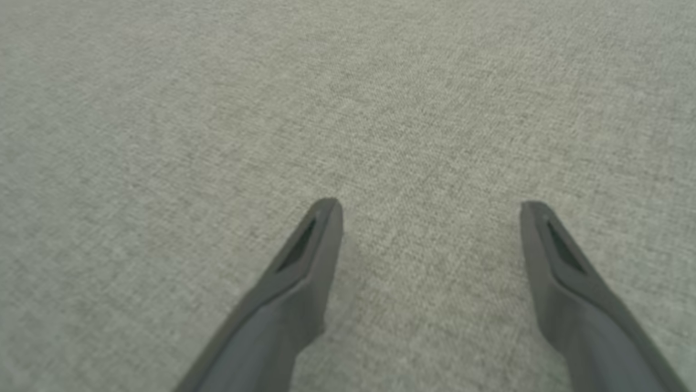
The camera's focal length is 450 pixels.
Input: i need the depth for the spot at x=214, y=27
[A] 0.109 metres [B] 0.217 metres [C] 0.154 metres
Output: B
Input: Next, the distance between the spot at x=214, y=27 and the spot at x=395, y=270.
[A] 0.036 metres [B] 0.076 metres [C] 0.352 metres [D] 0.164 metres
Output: D
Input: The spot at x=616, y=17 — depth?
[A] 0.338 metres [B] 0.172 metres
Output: B
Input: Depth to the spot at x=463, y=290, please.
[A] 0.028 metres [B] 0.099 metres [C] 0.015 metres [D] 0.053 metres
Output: B
